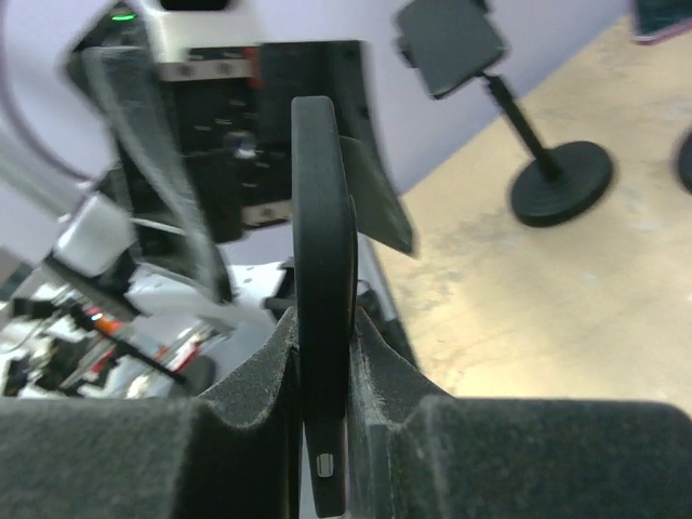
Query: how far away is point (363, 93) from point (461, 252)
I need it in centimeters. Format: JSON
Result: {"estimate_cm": 34.7}
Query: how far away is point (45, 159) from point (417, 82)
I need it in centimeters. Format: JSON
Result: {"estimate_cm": 54.5}
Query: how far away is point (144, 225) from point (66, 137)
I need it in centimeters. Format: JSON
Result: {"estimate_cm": 54.3}
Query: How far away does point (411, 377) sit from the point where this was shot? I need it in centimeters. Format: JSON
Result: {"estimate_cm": 8.9}
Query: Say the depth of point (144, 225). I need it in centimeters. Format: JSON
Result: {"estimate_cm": 22.3}
